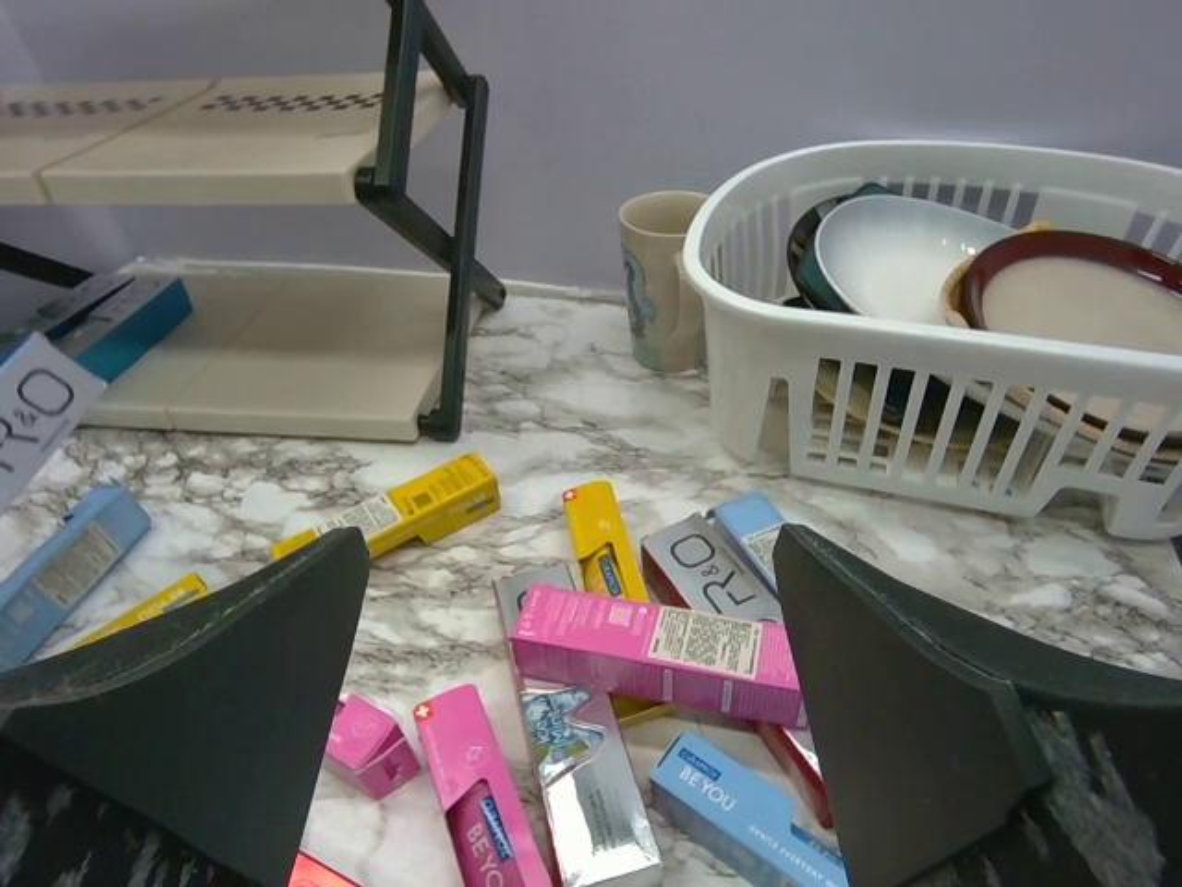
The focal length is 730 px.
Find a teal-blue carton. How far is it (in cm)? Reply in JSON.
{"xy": [108, 522], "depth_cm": 52.1}
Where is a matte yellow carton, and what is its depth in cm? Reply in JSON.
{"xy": [457, 494], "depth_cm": 51.9}
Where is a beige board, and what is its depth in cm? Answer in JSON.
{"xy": [261, 139], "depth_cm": 53.9}
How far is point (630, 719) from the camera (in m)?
0.401
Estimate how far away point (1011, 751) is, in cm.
6.4
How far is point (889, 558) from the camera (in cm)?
49.6
